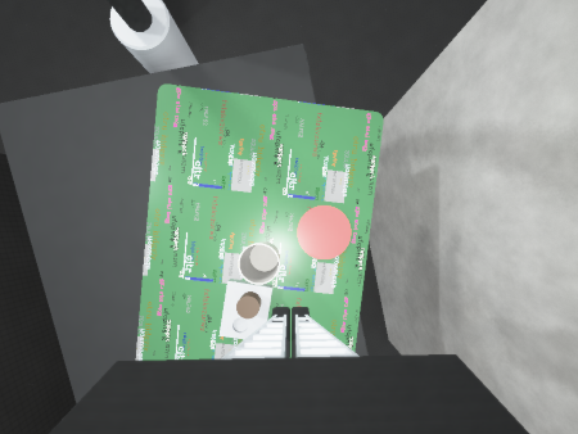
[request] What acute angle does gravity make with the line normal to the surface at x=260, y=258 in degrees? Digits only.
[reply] 1
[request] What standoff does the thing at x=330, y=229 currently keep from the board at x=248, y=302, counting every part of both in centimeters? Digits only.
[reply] 8.0
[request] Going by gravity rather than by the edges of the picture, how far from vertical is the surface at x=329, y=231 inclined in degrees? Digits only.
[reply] 90
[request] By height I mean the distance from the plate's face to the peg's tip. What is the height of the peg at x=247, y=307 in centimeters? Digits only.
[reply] 2.5
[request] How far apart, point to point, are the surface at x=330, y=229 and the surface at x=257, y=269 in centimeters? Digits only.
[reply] 14.2
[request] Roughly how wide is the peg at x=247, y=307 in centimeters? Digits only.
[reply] 3.6
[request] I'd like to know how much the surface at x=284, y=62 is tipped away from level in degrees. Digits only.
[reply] 0
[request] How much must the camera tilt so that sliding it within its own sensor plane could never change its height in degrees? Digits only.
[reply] 2
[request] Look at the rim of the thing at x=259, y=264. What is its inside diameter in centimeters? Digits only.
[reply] 5.5
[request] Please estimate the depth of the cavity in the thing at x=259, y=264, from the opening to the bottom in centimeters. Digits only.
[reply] 7.2
